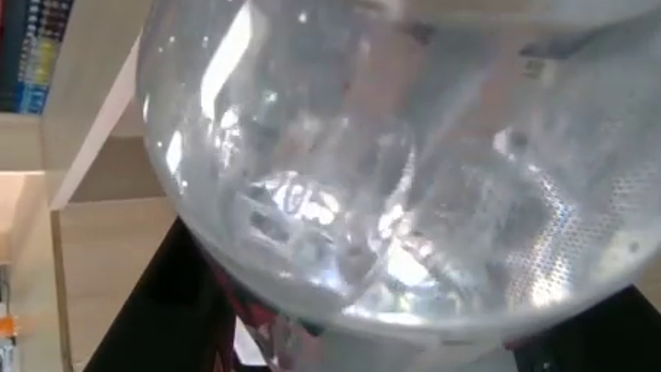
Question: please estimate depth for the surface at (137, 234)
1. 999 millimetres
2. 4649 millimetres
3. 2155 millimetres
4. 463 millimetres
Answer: 1.

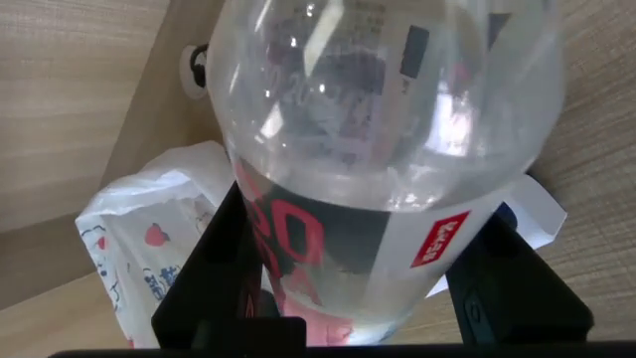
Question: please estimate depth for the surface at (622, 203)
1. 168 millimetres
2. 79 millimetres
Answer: 1.

